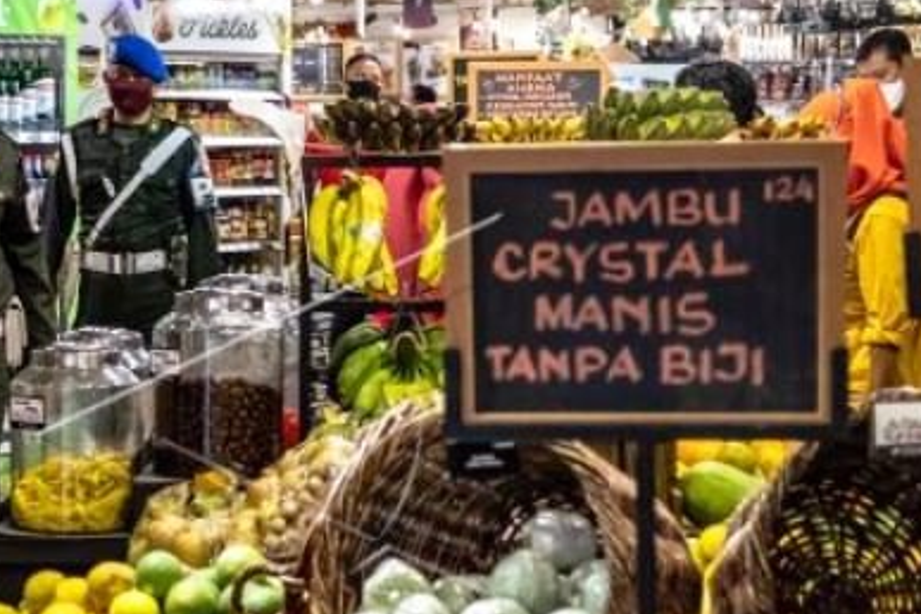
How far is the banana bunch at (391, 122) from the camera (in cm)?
648.8
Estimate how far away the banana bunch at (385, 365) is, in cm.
609.8
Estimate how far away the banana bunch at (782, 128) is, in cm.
720.7
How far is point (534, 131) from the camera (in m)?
6.852
